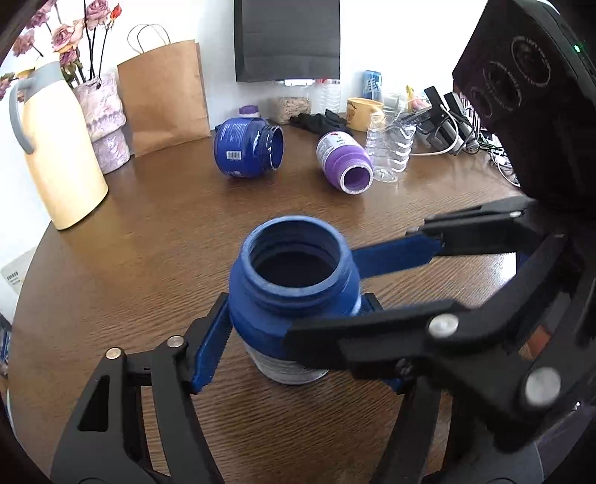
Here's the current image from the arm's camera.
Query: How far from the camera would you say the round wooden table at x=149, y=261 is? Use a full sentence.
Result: The estimated depth of the round wooden table at x=149, y=261 from the camera is 8.1 in.
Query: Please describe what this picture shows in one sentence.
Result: Black mechanical grippers surround an open blue container above a brown wooden surface, with other containers, a cream jug, flowers, bags and cables in the background.
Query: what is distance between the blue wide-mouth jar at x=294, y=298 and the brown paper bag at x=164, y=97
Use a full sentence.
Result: In the real scene, the blue wide-mouth jar at x=294, y=298 and the brown paper bag at x=164, y=97 are separated by 22.1 in, point to point.
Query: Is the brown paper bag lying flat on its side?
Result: No, it is standing upright.
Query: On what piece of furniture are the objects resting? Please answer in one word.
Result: Table
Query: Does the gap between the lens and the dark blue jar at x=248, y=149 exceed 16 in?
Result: No.
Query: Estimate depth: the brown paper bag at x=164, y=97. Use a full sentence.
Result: Relative to the camera, the brown paper bag at x=164, y=97 sits at a depth of 15.5 in.
